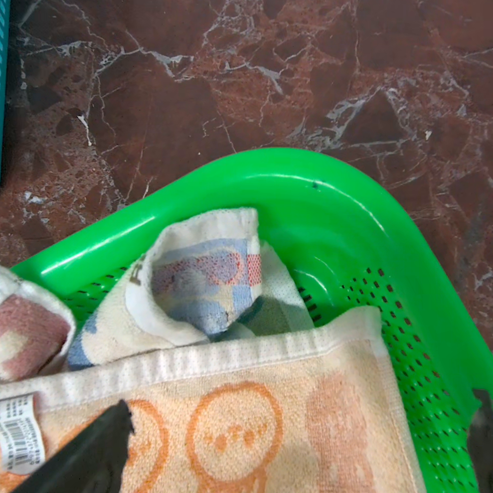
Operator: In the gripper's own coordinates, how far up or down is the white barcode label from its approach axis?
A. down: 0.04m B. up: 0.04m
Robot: A.
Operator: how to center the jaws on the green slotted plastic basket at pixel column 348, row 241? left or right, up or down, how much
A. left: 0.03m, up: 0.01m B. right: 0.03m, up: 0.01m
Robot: B.
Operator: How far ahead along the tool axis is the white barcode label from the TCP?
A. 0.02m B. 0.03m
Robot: B.
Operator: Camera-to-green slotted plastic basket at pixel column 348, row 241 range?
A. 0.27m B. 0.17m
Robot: B.
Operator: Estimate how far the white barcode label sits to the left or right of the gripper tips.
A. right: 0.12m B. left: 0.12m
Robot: B.
